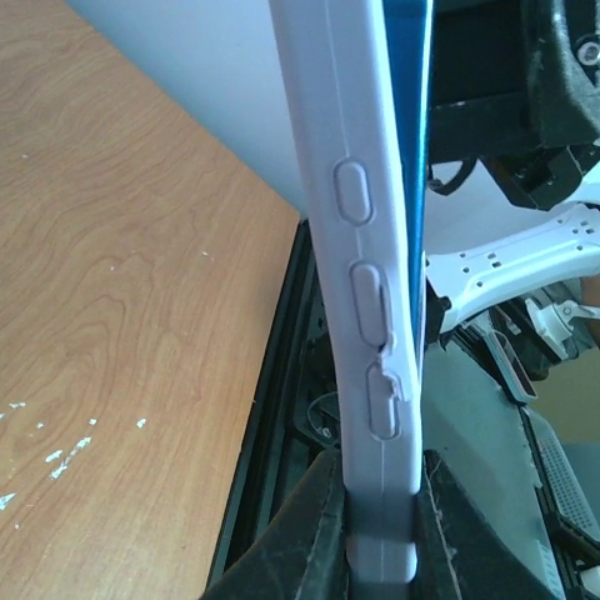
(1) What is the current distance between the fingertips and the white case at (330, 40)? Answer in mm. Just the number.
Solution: 76
